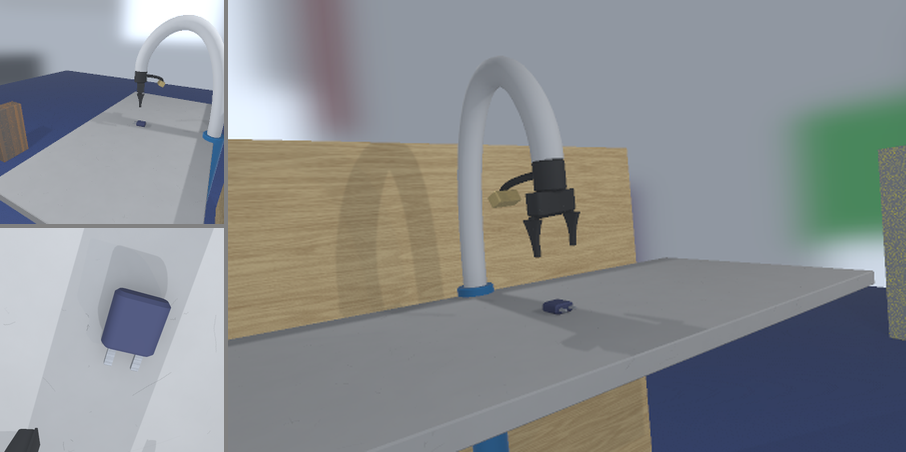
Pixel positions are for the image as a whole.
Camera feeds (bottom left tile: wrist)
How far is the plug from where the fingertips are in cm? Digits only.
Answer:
9.6
